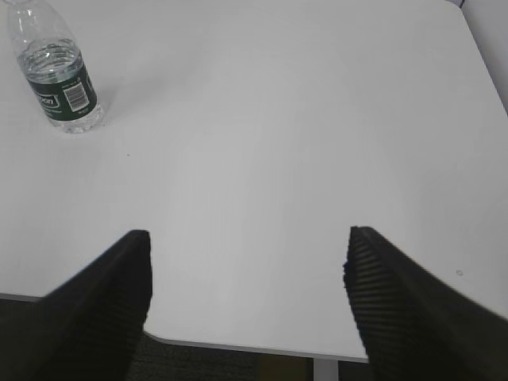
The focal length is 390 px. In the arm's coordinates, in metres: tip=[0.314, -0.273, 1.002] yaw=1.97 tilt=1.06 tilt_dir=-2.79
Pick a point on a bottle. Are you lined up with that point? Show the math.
Bottle: pixel (57, 76)
Where the gripper would land if it went straight down: below the picture
Offset right in the picture ≈ -0.168 m
Offset up in the picture ≈ 0.252 m
Picture right, in the arm's axes = (cos(yaw), sin(yaw)) = (cos(1.97), sin(1.97)) = (-0.389, 0.921)
Picture up, in the arm's axes = (-sin(yaw), cos(yaw)) = (-0.921, -0.389)
Move = offset right * picture right + offset up * picture up = -0.168 * (-0.389, 0.921) + 0.252 * (-0.921, -0.389) = (-0.167, -0.253) m
Goal = tip + move = (0.314, -0.273) + (-0.167, -0.253) = (0.147, -0.526) m
Length of the move = sqrt((-0.167)^2 + (-0.253)^2) = 0.303 m
Lined up (within 0.02 m)? 0.303 >= 0.02, so no
